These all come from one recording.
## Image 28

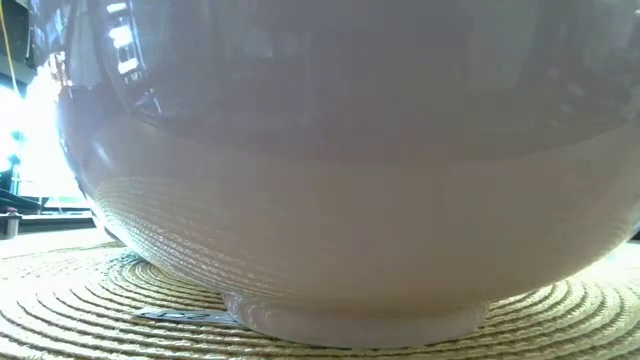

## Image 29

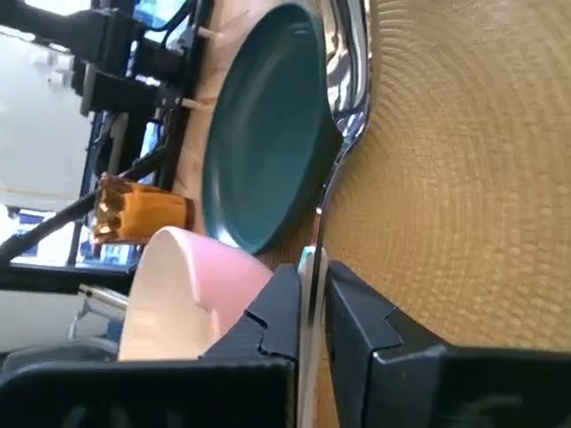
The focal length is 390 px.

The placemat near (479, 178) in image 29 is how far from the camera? It's about 6.3 inches away.
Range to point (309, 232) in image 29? Depth: 10.2 inches.
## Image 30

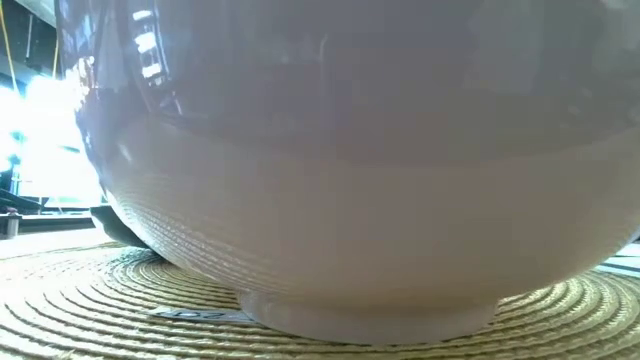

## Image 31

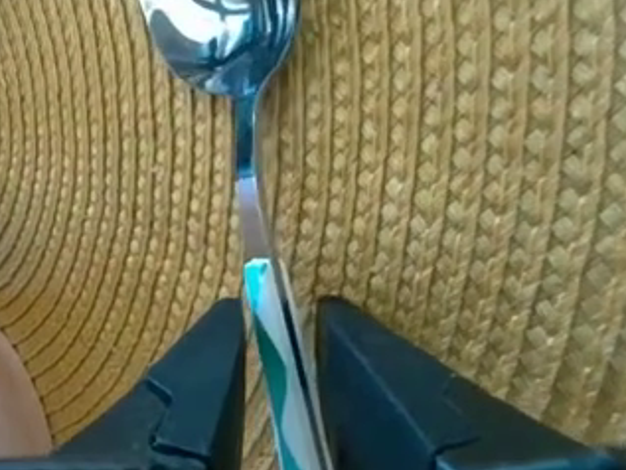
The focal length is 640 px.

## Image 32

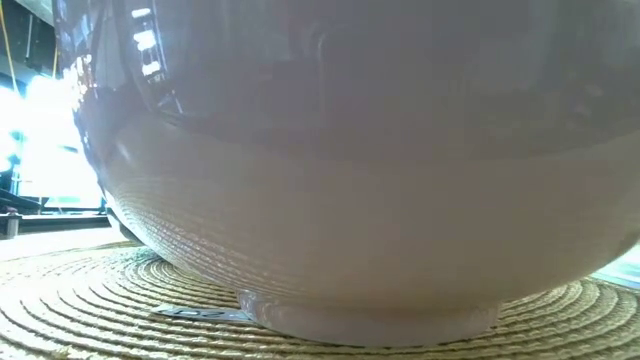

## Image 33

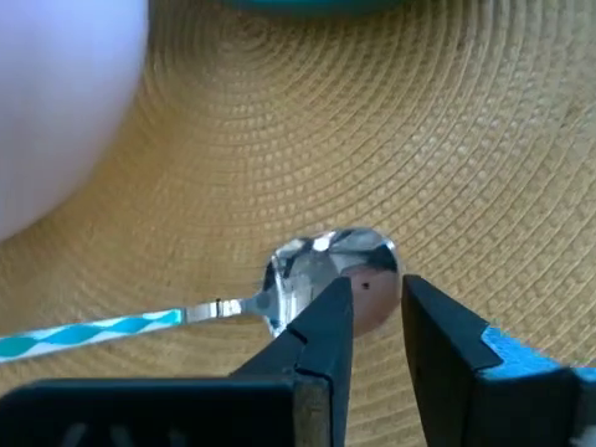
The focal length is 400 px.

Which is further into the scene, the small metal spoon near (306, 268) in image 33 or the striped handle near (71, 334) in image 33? The striped handle is further away.
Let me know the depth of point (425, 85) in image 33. About 5.6 inches from the camera.
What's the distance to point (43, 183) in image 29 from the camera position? Around 109.2 inches.
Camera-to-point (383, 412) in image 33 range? 4.8 inches, roughly.
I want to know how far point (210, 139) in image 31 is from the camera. Roughly 4.7 inches from the viewpoint.
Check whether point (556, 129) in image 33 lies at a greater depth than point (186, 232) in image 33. Nope
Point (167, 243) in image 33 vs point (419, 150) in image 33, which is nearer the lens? Point (419, 150) in image 33.
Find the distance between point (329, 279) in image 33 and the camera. Maybe 5.4 inches.
